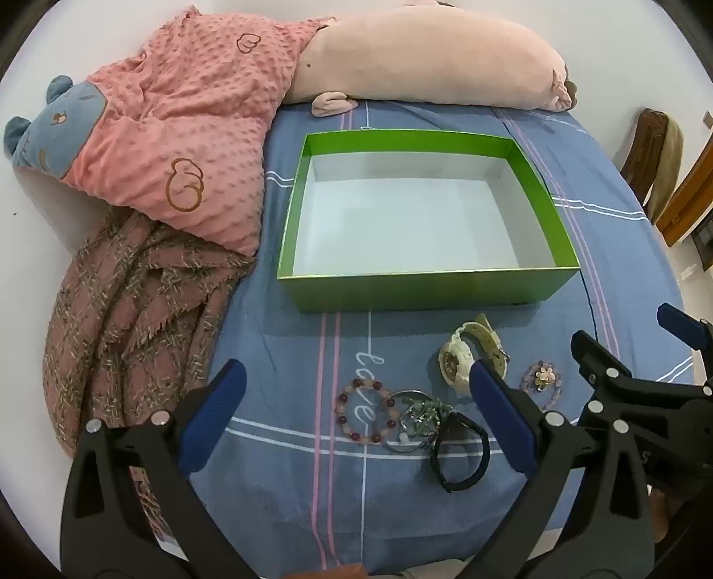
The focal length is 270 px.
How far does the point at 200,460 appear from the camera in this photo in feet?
0.206

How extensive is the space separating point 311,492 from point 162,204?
29.5cm

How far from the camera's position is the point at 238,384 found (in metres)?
0.099

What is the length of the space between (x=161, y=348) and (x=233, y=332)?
80 millimetres

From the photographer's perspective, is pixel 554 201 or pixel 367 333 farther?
pixel 554 201

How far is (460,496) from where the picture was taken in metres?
0.181

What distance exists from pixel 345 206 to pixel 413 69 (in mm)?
307

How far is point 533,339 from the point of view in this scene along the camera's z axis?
0.243m

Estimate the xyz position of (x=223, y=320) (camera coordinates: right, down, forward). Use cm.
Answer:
(-14.1, 3.9, 26.4)

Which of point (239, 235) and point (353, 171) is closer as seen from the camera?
point (239, 235)

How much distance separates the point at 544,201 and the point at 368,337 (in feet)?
0.793

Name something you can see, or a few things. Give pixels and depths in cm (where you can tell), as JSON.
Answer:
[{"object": "black band", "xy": [464, 454]}, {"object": "gold flower", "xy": [541, 378], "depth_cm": 21.3}, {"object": "white watch", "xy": [459, 356], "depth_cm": 20.4}, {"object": "brown scarf", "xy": [133, 311], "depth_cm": 19.5}, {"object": "green-stone bangle", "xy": [416, 416]}, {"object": "long pink plush", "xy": [428, 53], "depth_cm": 34.3}]

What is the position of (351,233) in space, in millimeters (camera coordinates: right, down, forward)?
(-5, -58, 308)

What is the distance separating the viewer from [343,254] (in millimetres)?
295

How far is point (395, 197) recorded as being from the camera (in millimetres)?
329

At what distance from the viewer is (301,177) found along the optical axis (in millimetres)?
278

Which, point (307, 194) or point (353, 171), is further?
point (353, 171)

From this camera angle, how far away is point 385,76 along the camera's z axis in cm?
38.1
